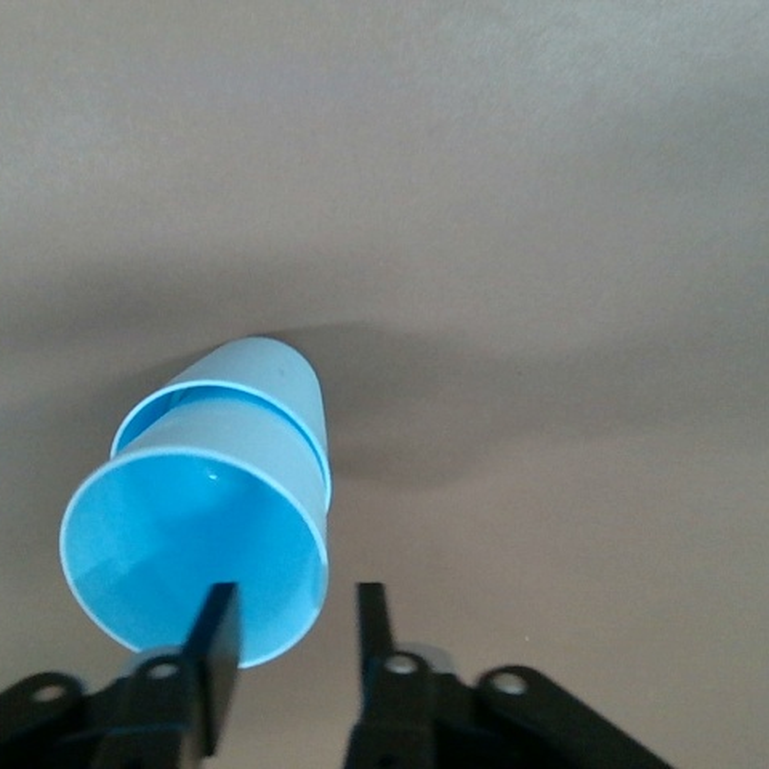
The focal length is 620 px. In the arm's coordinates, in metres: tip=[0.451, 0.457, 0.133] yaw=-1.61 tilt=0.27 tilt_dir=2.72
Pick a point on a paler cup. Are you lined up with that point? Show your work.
Paler cup: at (279, 383)
Spot straight below the gripper: (305, 579)
Gap right in the image ≈ -0.017 m
Gap up in the image ≈ 0.038 m
Image right, in the arm's axes = (cos(yaw), sin(yaw)) = (cos(-1.61), sin(-1.61)) = (-0.039, -0.999)
Image up, in the arm's axes = (-sin(yaw), cos(yaw)) = (0.999, -0.039)
Move = gap right * image right + gap up * image up = -0.017 * (-0.039, -0.999) + 0.038 * (0.999, -0.039) = (0.039, 0.016) m
Goal = tip + move = (0.451, 0.457) + (0.039, 0.016) = (0.490, 0.473) m
Distance to move = sqrt(0.039^2 + 0.016^2) = 0.042 m
Lined up (within 0.02 m)? 0.042 >= 0.02, so no
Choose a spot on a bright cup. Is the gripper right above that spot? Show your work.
Bright cup: at (183, 537)
Spot straight below the gripper: (305, 579)
Gap right in the image ≈ -0.051 m
Gap up in the image ≈ -0.018 m, after correcting for the viewing angle (in raw pixels, the point is above the landing spot)
Image right, in the arm's axes = (cos(yaw), sin(yaw)) = (cos(-1.61), sin(-1.61)) = (-0.039, -0.999)
Image up, in the arm's axes = (-sin(yaw), cos(yaw)) = (0.999, -0.039)
Move = gap right * image right + gap up * image up = -0.051 * (-0.039, -0.999) + (-0.018) * (0.999, -0.039) = (-0.016, 0.052) m
Goal = tip + move = (0.451, 0.457) + (-0.016, 0.052) = (0.435, 0.509) m
Distance to move = sqrt((-0.016)^2 + 0.052^2) = 0.054 m
Lined up (within 0.02 m)? 0.054 >= 0.02, so no
